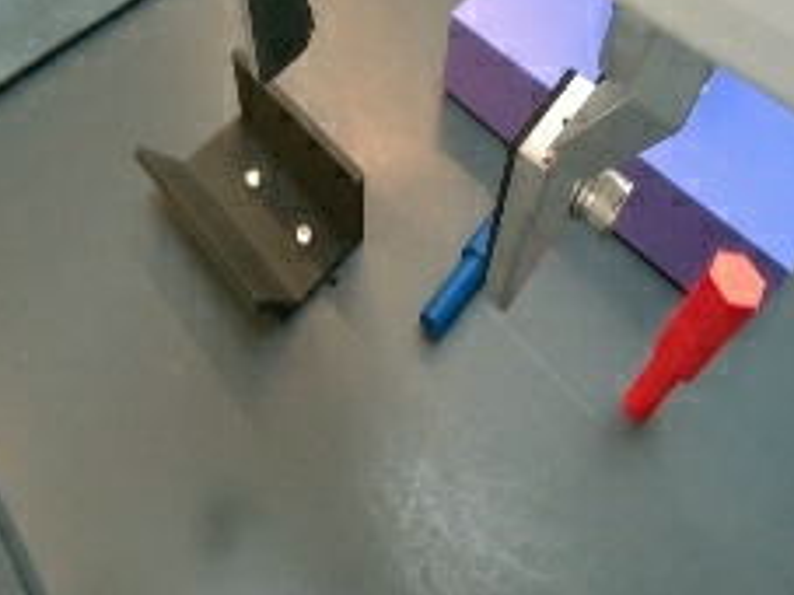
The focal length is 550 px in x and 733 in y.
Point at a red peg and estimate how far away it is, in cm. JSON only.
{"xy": [729, 292], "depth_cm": 22.5}
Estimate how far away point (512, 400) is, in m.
0.310
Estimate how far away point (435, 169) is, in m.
0.385
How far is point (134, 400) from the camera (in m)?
0.309
